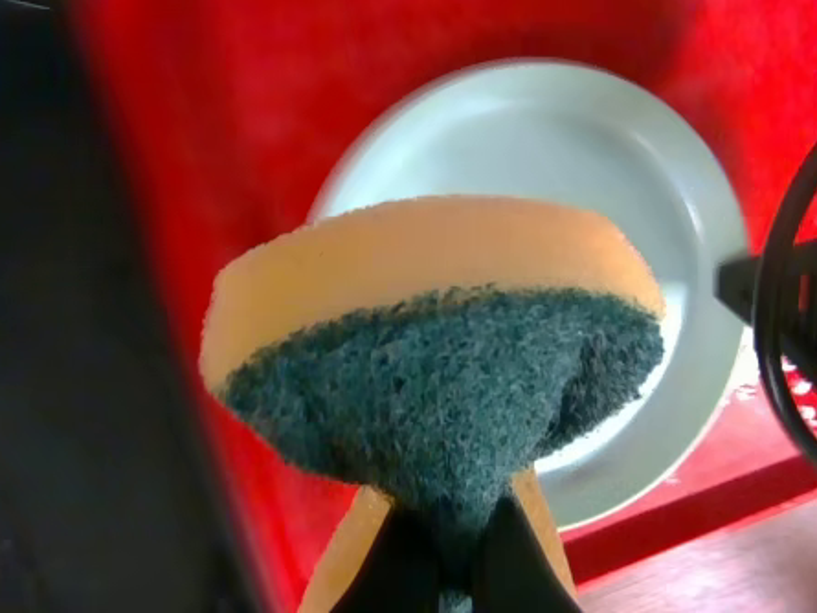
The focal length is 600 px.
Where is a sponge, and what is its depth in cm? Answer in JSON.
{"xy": [434, 329], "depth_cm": 6.5}
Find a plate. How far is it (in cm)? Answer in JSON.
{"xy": [540, 129], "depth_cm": 23.9}
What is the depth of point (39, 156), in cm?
20.0
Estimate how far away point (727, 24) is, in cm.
25.4
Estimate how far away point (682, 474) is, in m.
0.280
